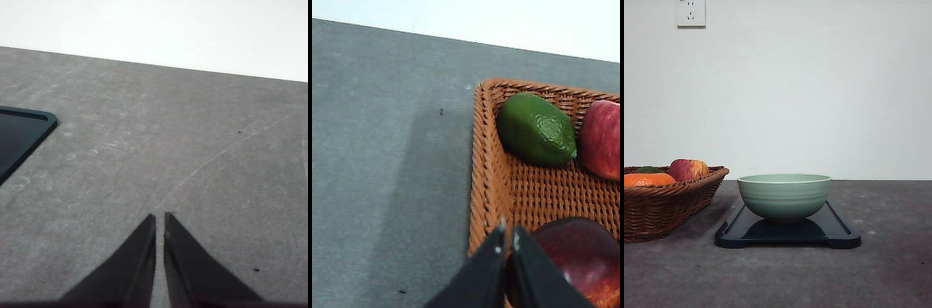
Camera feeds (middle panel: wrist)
The z-distance from the camera to the dark red fruit seen at (587, 260) is 20.5 cm.
Pixel (341, 233) lies at roughly 29.9 cm from the camera.
When pixel (340, 187) and pixel (429, 135) are compared by camera distance, the farther is pixel (429, 135).
Of pixel (516, 189) and pixel (516, 252), nearest the camera position is pixel (516, 252).
The distance between the lens and pixel (574, 200) is 34.0 cm.
The distance between the lens and the green avocado seen at (536, 129) is 35.1 cm.
From the lens, pixel (428, 158) is about 38.9 cm away.
